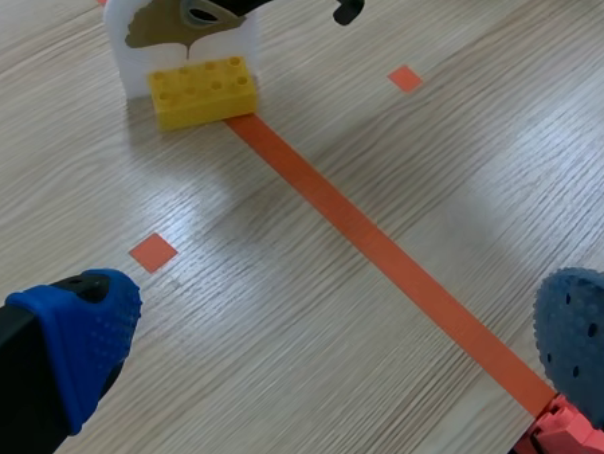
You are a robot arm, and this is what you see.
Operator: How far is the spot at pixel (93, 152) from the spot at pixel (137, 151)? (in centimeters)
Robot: 2.7 cm
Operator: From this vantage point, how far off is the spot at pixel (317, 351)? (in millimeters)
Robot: 277 mm
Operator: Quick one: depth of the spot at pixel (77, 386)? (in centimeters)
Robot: 8.9 cm
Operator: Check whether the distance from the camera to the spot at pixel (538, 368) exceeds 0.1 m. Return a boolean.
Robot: True
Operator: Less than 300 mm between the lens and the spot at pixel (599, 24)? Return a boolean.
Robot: False
